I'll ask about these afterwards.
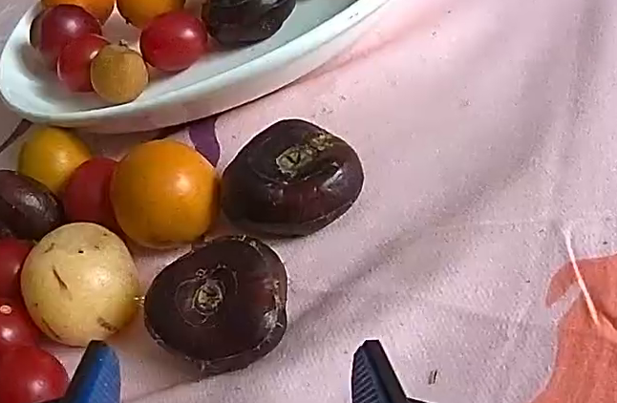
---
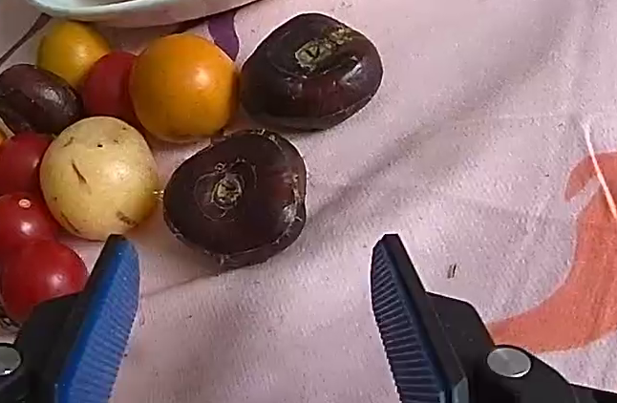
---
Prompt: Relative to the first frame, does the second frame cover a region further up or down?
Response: down

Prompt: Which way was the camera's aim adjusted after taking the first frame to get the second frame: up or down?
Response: down

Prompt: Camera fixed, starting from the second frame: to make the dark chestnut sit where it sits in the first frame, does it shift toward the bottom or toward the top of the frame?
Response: toward the bottom

